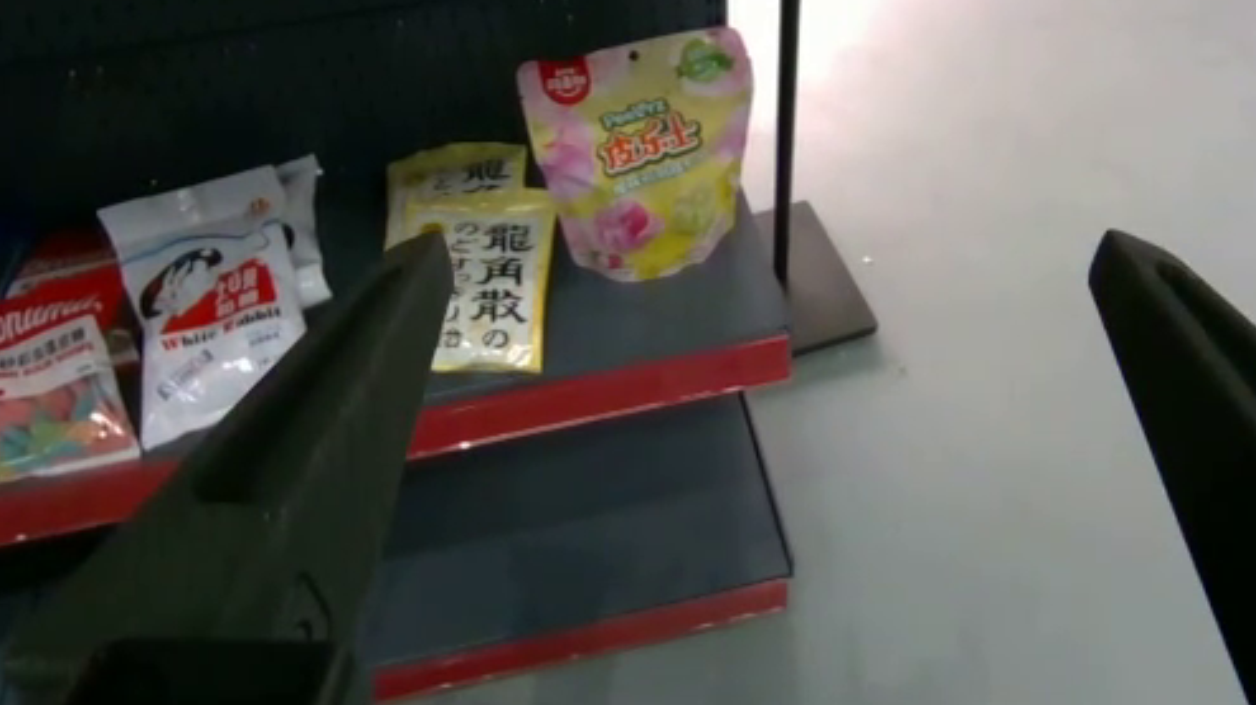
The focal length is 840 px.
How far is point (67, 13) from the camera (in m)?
0.66
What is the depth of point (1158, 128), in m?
1.70
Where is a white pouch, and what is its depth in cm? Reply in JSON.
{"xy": [201, 242], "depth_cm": 69.9}
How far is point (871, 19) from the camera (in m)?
1.89
